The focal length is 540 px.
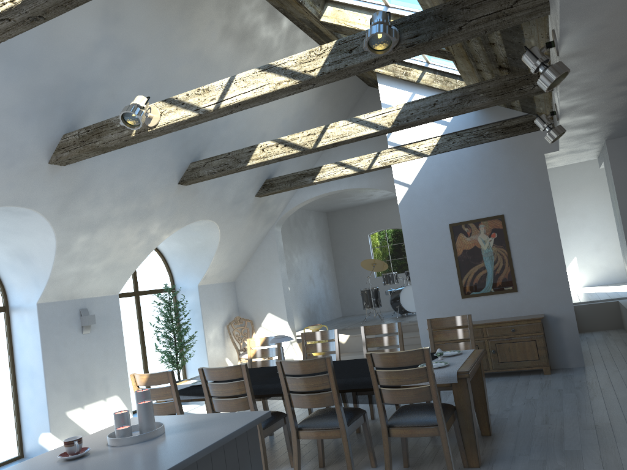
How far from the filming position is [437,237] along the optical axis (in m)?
7.65

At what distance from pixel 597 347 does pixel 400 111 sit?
4.89 metres

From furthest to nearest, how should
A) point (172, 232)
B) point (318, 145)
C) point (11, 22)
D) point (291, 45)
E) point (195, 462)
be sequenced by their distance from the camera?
point (172, 232)
point (291, 45)
point (318, 145)
point (11, 22)
point (195, 462)

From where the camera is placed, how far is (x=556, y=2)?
9.60ft

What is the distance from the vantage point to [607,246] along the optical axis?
490 inches

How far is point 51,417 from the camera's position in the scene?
6439 millimetres

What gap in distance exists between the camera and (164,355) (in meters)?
9.14

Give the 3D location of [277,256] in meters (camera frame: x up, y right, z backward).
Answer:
(-0.41, -0.68, -10.14)

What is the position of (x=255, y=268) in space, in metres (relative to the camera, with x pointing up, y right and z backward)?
(-0.65, -1.11, -10.33)

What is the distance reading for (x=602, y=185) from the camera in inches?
493

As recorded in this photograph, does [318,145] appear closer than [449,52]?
No

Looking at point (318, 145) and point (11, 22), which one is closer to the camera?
point (11, 22)

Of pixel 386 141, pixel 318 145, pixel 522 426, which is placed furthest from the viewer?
pixel 386 141

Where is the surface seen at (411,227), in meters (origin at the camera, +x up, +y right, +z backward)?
(0.10, 1.41, -7.81)

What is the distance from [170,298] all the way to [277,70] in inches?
222

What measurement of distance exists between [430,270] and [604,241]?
695 centimetres

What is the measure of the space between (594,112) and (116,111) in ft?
15.5

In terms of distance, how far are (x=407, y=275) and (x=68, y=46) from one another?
30.0 ft

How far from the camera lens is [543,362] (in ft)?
22.2

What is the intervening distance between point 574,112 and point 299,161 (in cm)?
501

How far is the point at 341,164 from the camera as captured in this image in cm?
829

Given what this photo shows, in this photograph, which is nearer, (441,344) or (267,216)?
(441,344)

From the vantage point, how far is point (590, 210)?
12607 mm
